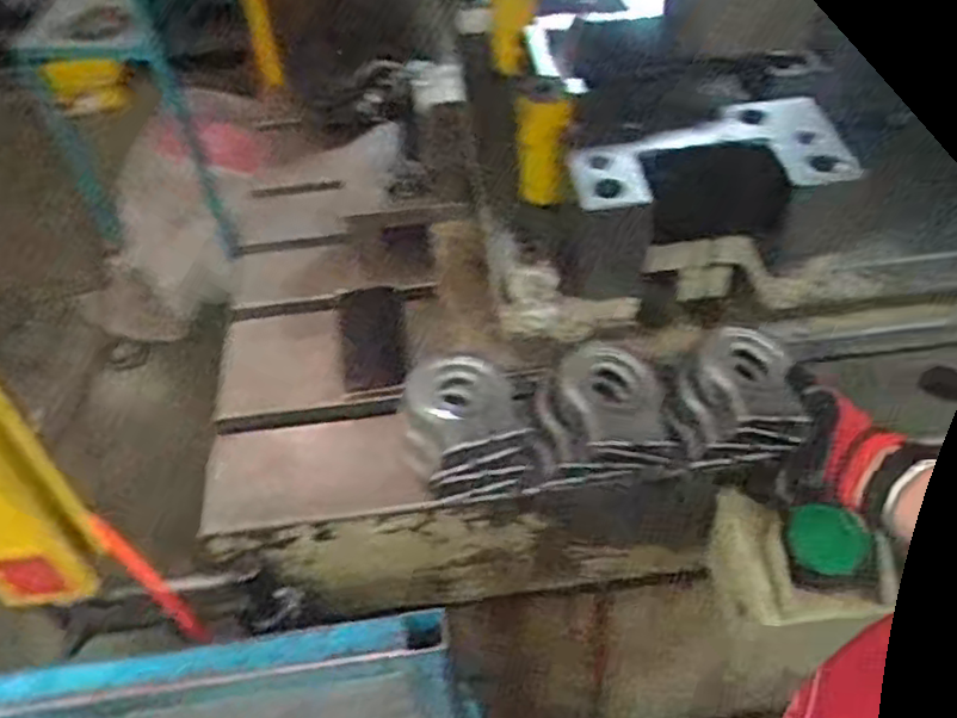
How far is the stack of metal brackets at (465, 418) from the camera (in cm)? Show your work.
Opposite edges: (465, 354), (465, 500)
Actual span ≈ 13.9 cm
Span in pixels = 500 − 354 = 146 px
Focal length ≈ 830 px
Depth = focal length × actual span / span in pixels = 830 × 13.9 / 146 = 79.0 cm
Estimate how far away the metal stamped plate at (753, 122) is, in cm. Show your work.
Opposite edges: (568, 169), (841, 137)
Actual span ≈ 23.7 cm
Span in pixels = √((841 − 568)² + (169 − 137)²) = 275 px
Depth = focal length × actual span / span in pixels = 830 × 23.7 / 275 = 71.5 cm
